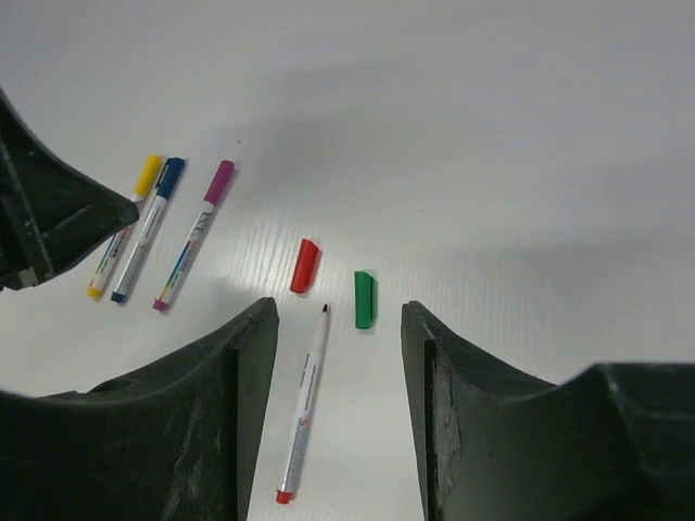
In the image, the sideways direction away from the red cap near 307,257 for the gripper is right.
The move from the green cap near 365,284 to the red cap near 307,257 in camera left/right, up/down and forward/back is 4.4 centimetres to the left, 2.0 centimetres up and 1.9 centimetres forward.
